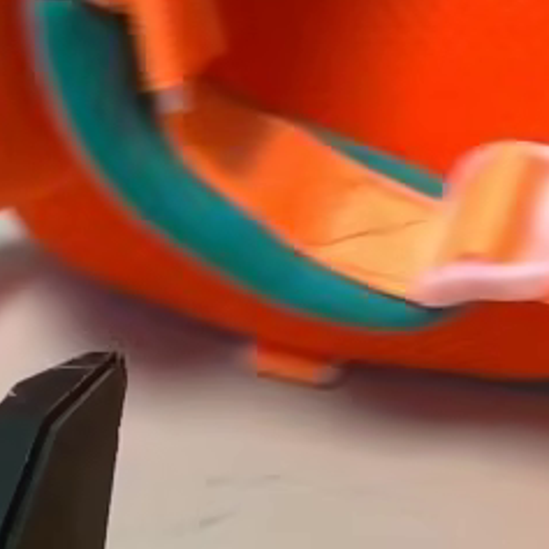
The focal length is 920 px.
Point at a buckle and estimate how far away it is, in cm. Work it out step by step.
Position in the image: (520, 198)
Edges: (491, 299), (530, 144)
Size in the image = √((530 - 491)² + (299 - 144)²) = 160 px
True size ≈ 2.9 cm
Distance = focal length × true size / size in the image = 920 × 2.9 / 160 = 16.7 cm
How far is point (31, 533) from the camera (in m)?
0.086
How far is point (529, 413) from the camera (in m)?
0.212
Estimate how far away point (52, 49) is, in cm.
16.5
